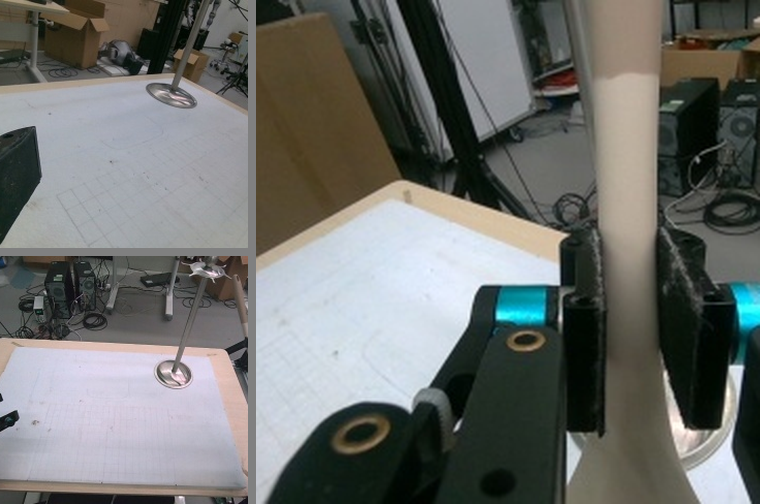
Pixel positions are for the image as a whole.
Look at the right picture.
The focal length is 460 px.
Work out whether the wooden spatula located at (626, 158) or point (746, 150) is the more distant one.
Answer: Point (746, 150), by depth.
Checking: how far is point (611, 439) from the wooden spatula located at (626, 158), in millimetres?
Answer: approx 72 millimetres
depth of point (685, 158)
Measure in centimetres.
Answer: 169 centimetres or so.
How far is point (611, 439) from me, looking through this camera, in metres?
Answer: Its depth is about 0.12 metres.
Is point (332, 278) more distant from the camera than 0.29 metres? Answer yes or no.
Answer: yes
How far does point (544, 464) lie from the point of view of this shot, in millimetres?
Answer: It's 46 millimetres away.
